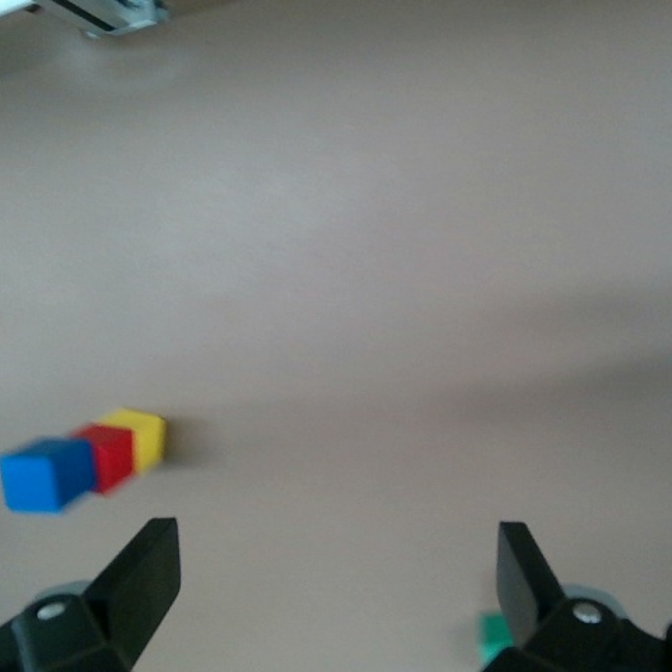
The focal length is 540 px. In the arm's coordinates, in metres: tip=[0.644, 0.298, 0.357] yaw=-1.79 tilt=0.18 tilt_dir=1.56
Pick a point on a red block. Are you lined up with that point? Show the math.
Red block: at (111, 441)
Going straight down, the gripper lands at: (433, 342)
Gap right in the picture ≈ -0.283 m
Gap up in the picture ≈ -0.082 m
Picture right, in the arm's axes = (cos(yaw), sin(yaw)) = (cos(-1.79), sin(-1.79)) = (-0.217, -0.976)
Picture up, in the arm's axes = (-sin(yaw), cos(yaw)) = (0.976, -0.217)
Move = gap right × picture right + gap up × picture up = -0.283 × (-0.217, -0.976) + (-0.082) × (0.976, -0.217) = (-0.019, 0.294) m
Goal = tip + move = (0.644, 0.298) + (-0.019, 0.294) = (0.625, 0.592) m
Distance to move = √((-0.019)² + 0.294²) = 0.295 m
Lined up (within 0.02 m)? 0.295 ≥ 0.02, so no
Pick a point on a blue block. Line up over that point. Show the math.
Blue block: at (48, 472)
Going straight down, the gripper lands at: (433, 342)
Gap right in the picture ≈ -0.291 m
Gap up in the picture ≈ -0.084 m
Picture right, in the arm's axes = (cos(yaw), sin(yaw)) = (cos(-1.79), sin(-1.79)) = (-0.217, -0.976)
Picture up, in the arm's axes = (-sin(yaw), cos(yaw)) = (0.976, -0.217)
Move = gap right × picture right + gap up × picture up = -0.291 × (-0.217, -0.976) + (-0.084) × (0.976, -0.217) = (-0.019, 0.302) m
Goal = tip + move = (0.644, 0.298) + (-0.019, 0.302) = (0.625, 0.600) m
Distance to move = √((-0.019)² + 0.302²) = 0.303 m
Lined up already (within 0.02 m)? 0.303 ≥ 0.02, so no
